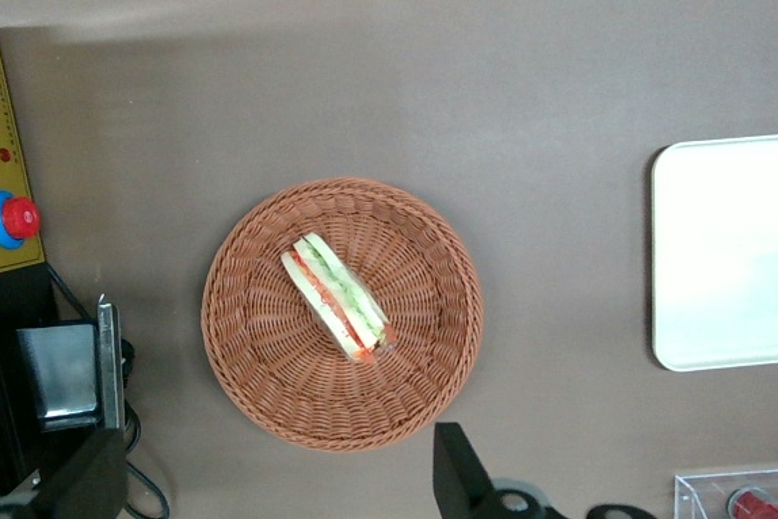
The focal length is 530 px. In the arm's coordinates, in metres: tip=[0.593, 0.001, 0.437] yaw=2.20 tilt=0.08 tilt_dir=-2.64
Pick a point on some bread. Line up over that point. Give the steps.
Bread: pixel (338, 297)
Spot straight below the gripper: (335, 278)
Offset right in the image ≈ 0.003 m
Offset up in the image ≈ -0.017 m
Image right, in the arm's axes = (cos(yaw), sin(yaw)) = (cos(2.20), sin(2.20)) = (-0.589, 0.808)
Image up, in the arm's axes = (-sin(yaw), cos(yaw)) = (-0.808, -0.589)
Move = offset right * image right + offset up * image up = 0.003 * (-0.589, 0.808) + (-0.017) * (-0.808, -0.589) = (0.012, 0.012) m
Target = tip + move = (0.593, 0.001) + (0.012, 0.012) = (0.605, 0.013) m
Distance to move = sqrt(0.012^2 + 0.012^2) = 0.017 m
Lined up to begin with (within 0.02 m)? 0.017 < 0.02, so yes
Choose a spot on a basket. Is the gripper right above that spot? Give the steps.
Basket: pixel (255, 371)
Spot straight below the gripper: (335, 278)
Offset right in the image ≈ -0.091 m
Offset up in the image ≈ -0.112 m
Image right, in the arm's axes = (cos(yaw), sin(yaw)) = (cos(2.20), sin(2.20)) = (-0.589, 0.808)
Image up, in the arm's axes = (-sin(yaw), cos(yaw)) = (-0.808, -0.589)
Move = offset right * image right + offset up * image up = -0.091 * (-0.589, 0.808) + (-0.112) * (-0.808, -0.589) = (0.144, -0.008) m
Target = tip + move = (0.593, 0.001) + (0.144, -0.008) = (0.737, -0.007) m
Distance to move = sqrt(0.144^2 + (-0.008)^2) = 0.144 m
Lined up (within 0.02 m)? 0.144 >= 0.02, so no
